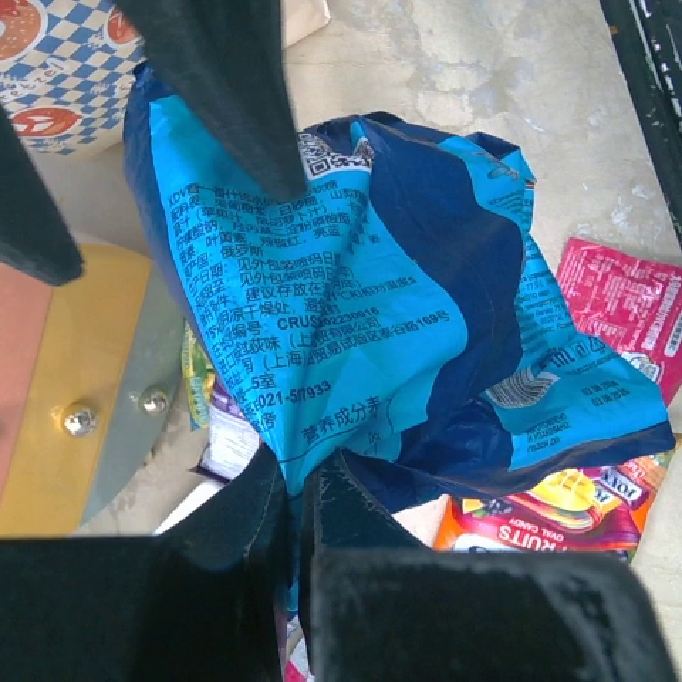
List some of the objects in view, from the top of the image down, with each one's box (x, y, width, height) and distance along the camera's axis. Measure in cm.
- green yellow snack packet: [182, 325, 34, 106], 44.9 cm
- red snack packet: [433, 450, 240, 108], 36.4 cm

